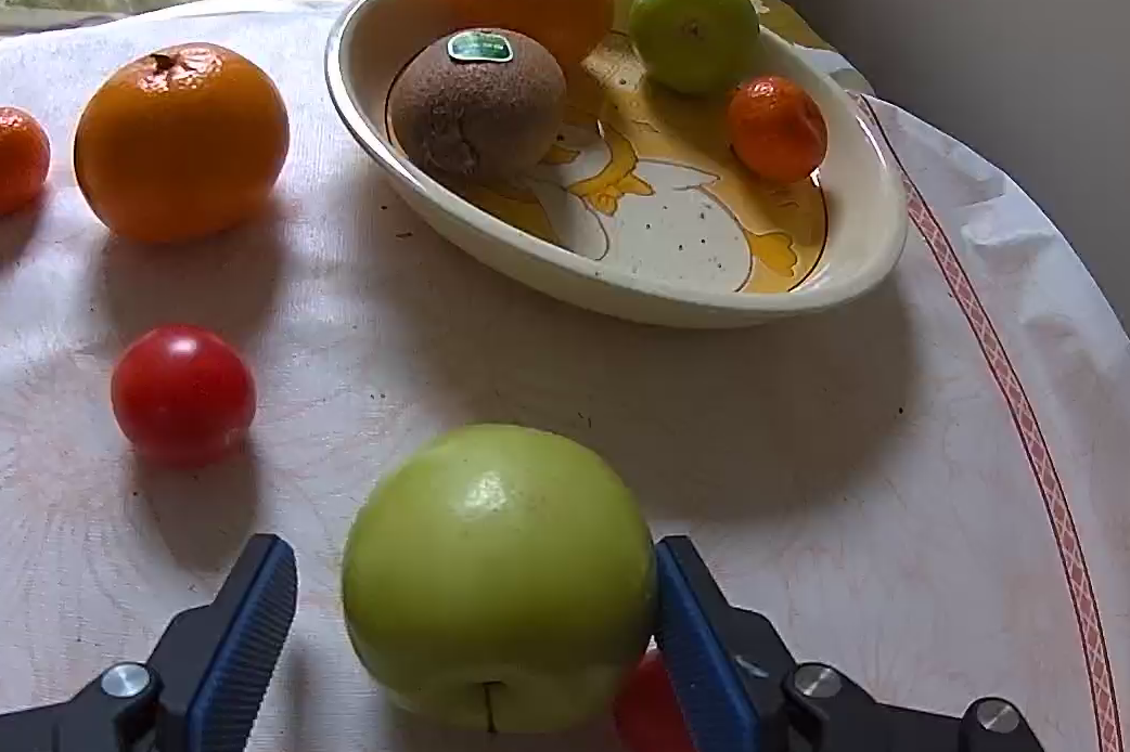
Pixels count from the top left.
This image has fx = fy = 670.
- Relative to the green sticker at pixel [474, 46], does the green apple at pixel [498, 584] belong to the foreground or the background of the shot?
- the foreground
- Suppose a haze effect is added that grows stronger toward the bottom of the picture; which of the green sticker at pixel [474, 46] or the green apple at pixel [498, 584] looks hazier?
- the green apple
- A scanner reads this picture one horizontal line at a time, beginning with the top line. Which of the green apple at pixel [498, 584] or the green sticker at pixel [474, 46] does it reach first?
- the green sticker
